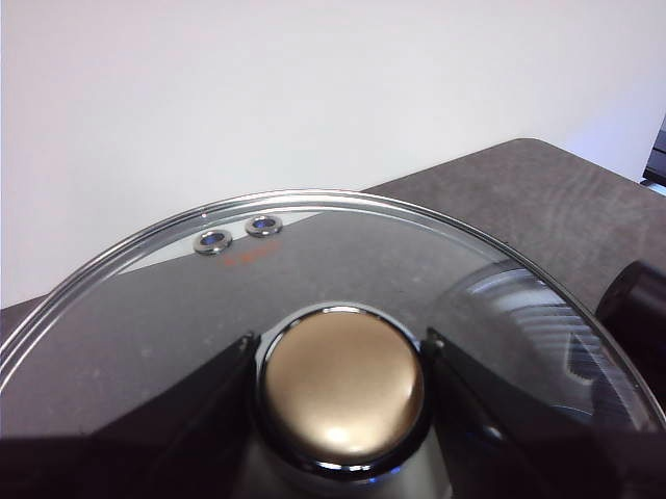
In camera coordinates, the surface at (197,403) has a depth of 9.0 centimeters.
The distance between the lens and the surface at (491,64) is 101.9 centimeters.
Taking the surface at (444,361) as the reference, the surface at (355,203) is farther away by 12.3 centimeters.
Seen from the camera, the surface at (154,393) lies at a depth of 16.1 centimeters.
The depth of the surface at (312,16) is 75.2 centimeters.
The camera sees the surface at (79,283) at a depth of 19.6 centimeters.
